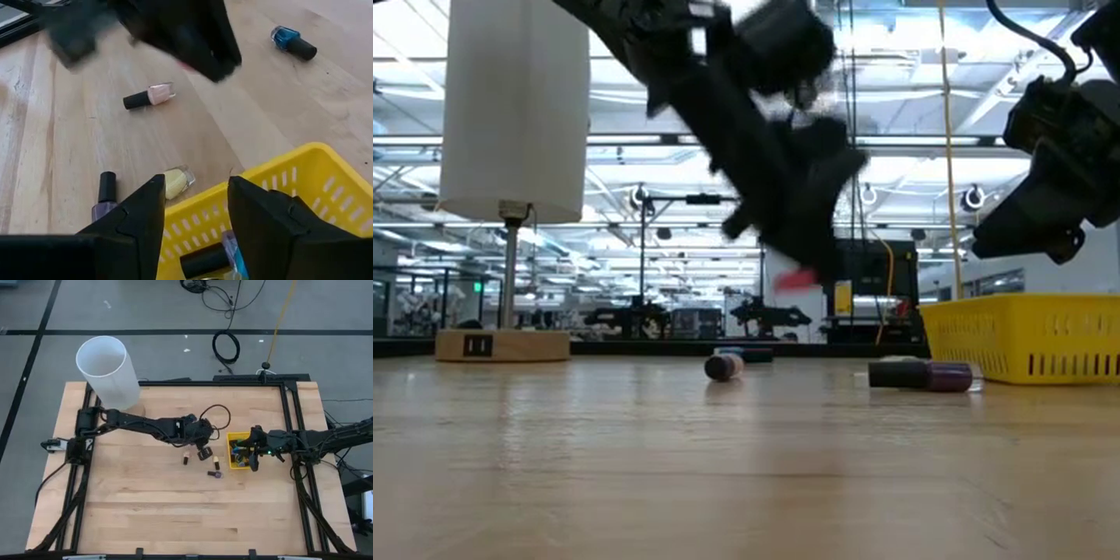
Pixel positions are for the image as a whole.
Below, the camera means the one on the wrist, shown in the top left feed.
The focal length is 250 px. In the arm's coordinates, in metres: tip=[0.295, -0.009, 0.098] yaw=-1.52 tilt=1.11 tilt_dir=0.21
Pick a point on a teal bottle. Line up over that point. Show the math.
Teal bottle: at (292, 43)
Going straight down, the gripper lands at: (222, 239)
Error right in the picture ≈ 0.107 m
Error up in the picture ≈ 0.213 m
Picture right, in the arm's axes = (cos(yaw), sin(yaw)) = (cos(-1.52), sin(-1.52)) = (0.051, -0.999)
Picture up, in the arm's axes = (-sin(yaw), cos(yaw)) = (0.999, 0.051)
Move = error right · picture right + error up · picture up = 0.107 · (0.051, -0.999) + 0.213 · (0.999, 0.051) = (0.218, -0.096) m
Goal = tip + move = (0.295, -0.009) + (0.218, -0.096) = (0.513, -0.105) m
Length of the move = √(0.218² + (-0.096)²) = 0.238 m
Lined up before moving (within 0.02 m)? 0.238 ≥ 0.02, so no
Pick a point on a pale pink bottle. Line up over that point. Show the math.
Pale pink bottle: at (150, 96)
Going straight down, the gripper lands at: (222, 239)
Error right in the picture ≈ -0.061 m
Error up in the picture ≈ 0.174 m
Picture right, in the arm's axes = (cos(yaw), sin(yaw)) = (cos(-1.52), sin(-1.52)) = (0.051, -0.999)
Picture up, in the arm's axes = (-sin(yaw), cos(yaw)) = (0.999, 0.051)
Move = error right · picture right + error up · picture up = -0.061 · (0.051, -0.999) + 0.174 · (0.999, 0.051) = (0.171, 0.070) m
Goal = tip + move = (0.295, -0.009) + (0.171, 0.070) = (0.466, 0.061) m
Length of the move = √(0.171² + 0.070²) = 0.185 m
Lined up before moving (within 0.02 m)? 0.185 ≥ 0.02, so no
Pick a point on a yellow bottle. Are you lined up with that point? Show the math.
Yellow bottle: at (177, 180)
Going straight down, the gripper lands at: (222, 239)
Error right in the picture ≈ -0.032 m
Error up in the picture ≈ 0.059 m
Picture right, in the arm's axes = (cos(yaw), sin(yaw)) = (cos(-1.52), sin(-1.52)) = (0.051, -0.999)
Picture up, in the arm's axes = (-sin(yaw), cos(yaw)) = (0.999, 0.051)
Move = error right · picture right + error up · picture up = -0.032 · (0.051, -0.999) + 0.059 · (0.999, 0.051) = (0.057, 0.035) m
Goal = tip + move = (0.295, -0.009) + (0.057, 0.035) = (0.352, 0.026) m
Length of the move = √(0.057² + 0.035²) = 0.067 m
Lined up (within 0.02 m)? 0.067 ≥ 0.02, so no
